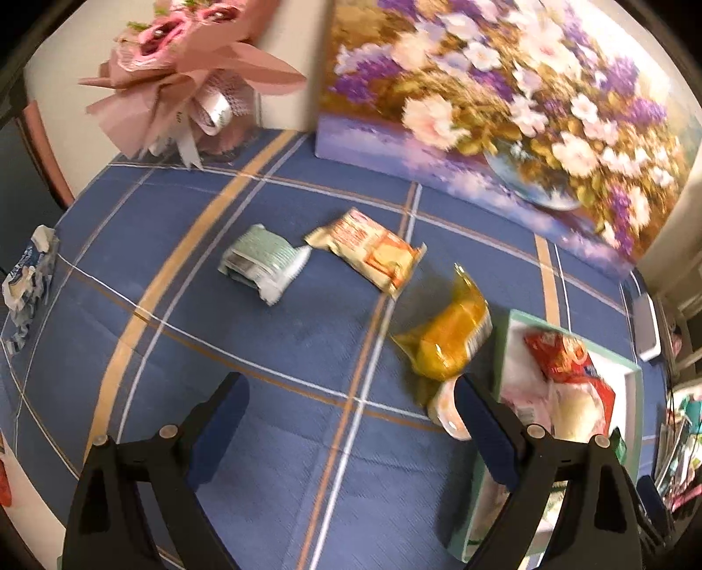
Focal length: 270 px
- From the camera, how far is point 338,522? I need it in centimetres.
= 15.5
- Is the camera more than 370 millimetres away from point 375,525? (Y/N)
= N
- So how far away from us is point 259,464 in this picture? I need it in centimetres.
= 17.2
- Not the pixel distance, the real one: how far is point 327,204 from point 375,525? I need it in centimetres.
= 33.1
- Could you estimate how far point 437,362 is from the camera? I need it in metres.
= 0.190
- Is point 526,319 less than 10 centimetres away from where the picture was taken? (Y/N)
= N
